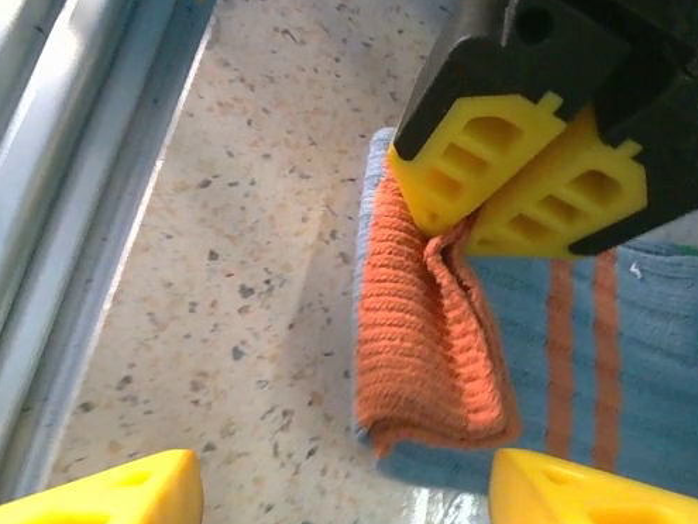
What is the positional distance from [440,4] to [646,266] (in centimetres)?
11.7

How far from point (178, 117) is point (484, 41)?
3.55 inches

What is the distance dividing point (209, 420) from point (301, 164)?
0.076 metres

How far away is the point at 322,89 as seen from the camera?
0.561 feet

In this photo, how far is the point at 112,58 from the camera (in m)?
0.151

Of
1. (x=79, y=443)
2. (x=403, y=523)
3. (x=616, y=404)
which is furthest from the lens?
(x=616, y=404)

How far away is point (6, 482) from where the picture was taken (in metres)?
0.119

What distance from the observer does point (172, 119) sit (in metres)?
0.152

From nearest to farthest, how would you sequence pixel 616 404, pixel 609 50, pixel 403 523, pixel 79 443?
1. pixel 609 50
2. pixel 79 443
3. pixel 403 523
4. pixel 616 404

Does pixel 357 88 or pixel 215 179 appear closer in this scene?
pixel 215 179

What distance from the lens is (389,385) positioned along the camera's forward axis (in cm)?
12.6

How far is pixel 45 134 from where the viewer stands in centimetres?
13.8

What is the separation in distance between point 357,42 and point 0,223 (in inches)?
4.63

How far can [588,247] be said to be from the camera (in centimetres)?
12.9

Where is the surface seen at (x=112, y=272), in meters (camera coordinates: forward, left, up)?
(0.136, 0.059, -0.003)

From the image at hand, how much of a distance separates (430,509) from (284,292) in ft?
0.238

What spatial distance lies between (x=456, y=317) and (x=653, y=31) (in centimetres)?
7.5

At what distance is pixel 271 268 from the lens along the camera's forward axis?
151 mm

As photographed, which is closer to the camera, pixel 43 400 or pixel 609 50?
pixel 609 50

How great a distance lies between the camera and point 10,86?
0.451 ft

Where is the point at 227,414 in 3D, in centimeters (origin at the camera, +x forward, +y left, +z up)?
(13.8, 3.1, -3.9)

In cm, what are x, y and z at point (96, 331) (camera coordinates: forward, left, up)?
(13.1, 6.1, -1.7)

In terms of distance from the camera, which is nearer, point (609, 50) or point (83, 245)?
point (609, 50)
